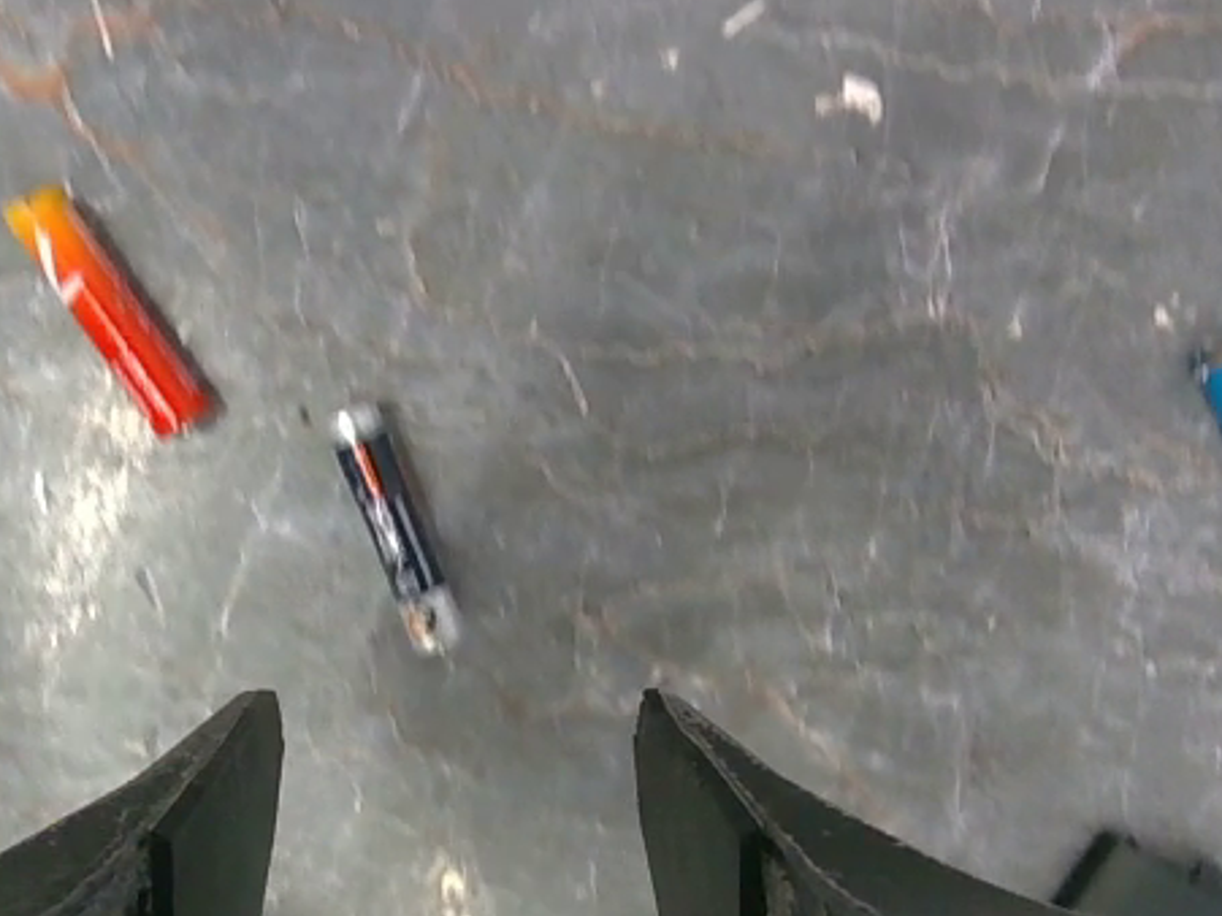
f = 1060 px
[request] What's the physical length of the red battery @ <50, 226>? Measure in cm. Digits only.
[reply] 4.4
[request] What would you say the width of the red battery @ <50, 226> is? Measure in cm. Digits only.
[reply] 1.0
